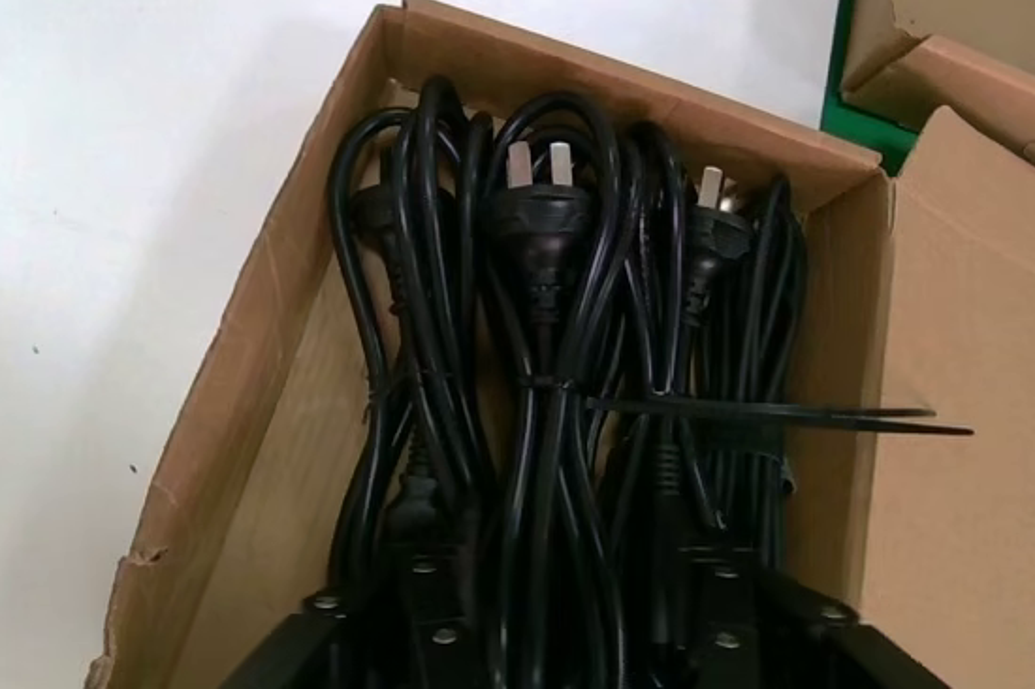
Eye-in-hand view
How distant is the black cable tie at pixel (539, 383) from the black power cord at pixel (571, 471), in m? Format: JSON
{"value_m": 0.028}
